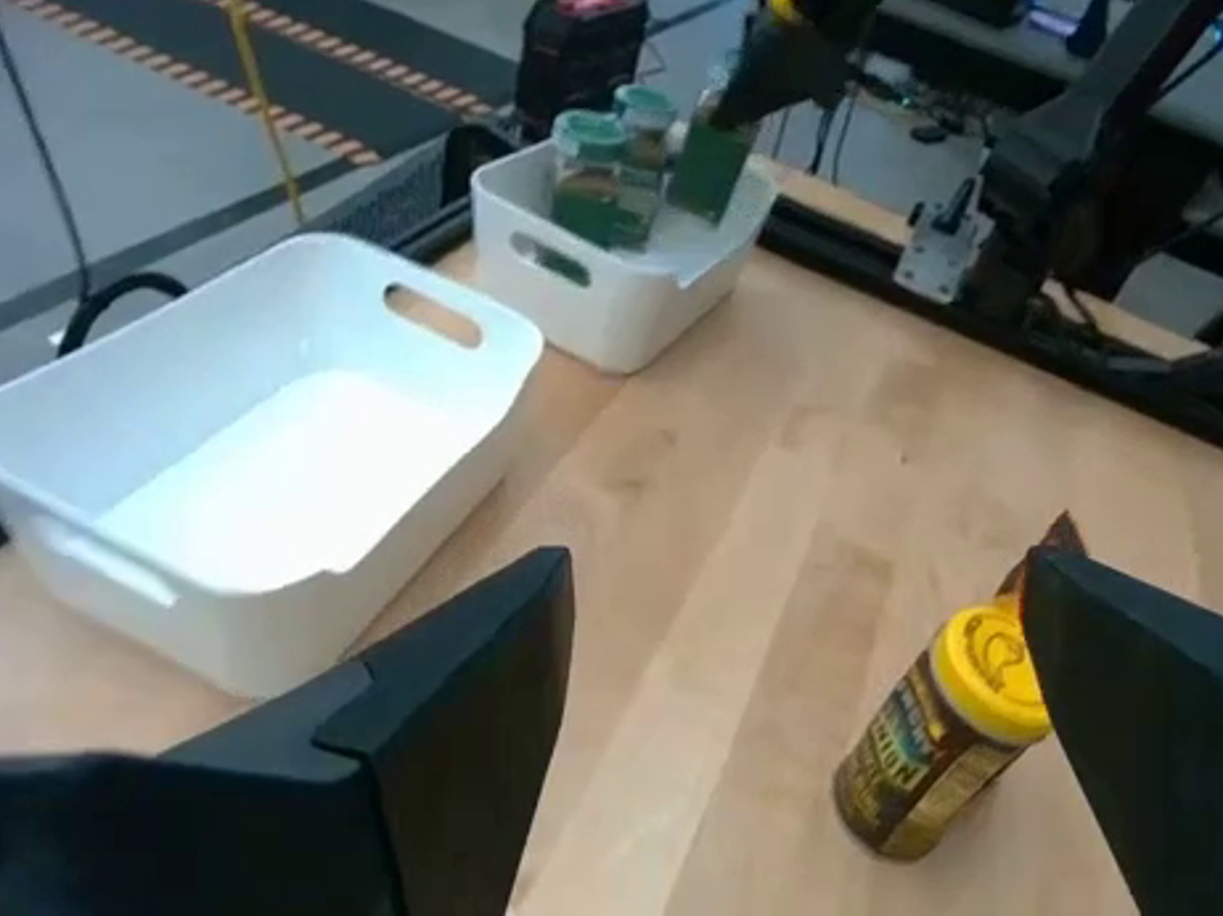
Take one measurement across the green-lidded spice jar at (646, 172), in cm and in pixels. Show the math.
Actual size ≈ 10.9 cm
Edge pixels: (645, 85), (648, 239)
Size in the image = √((648 - 645)² + (239 - 85)²) = 154 px
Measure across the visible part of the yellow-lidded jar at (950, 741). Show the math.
Actual size ≈ 4.6 cm
Edge pixels: (896, 687), (991, 782)
Size in the image = √((991 - 896)² + (782 - 687)²) = 134 px
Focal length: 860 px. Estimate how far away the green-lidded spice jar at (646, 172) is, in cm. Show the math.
Depth = focal length × actual size / size in the image = 860 × 10.9 / 154 = 60.9 cm
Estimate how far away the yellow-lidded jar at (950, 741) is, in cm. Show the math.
Depth = focal length × actual size / size in the image = 860 × 4.6 / 134 = 29.5 cm
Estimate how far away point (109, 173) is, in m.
1.962
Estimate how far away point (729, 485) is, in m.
0.487
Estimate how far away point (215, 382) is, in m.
0.397
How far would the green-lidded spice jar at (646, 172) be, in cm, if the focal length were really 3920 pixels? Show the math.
Depth = focal length × actual size / size in the image = 3920 × 10.9 / 154 = 277.5 cm
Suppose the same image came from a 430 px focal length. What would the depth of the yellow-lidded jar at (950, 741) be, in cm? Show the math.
Depth = focal length × actual size / size in the image = 430 × 4.6 / 134 = 14.8 cm
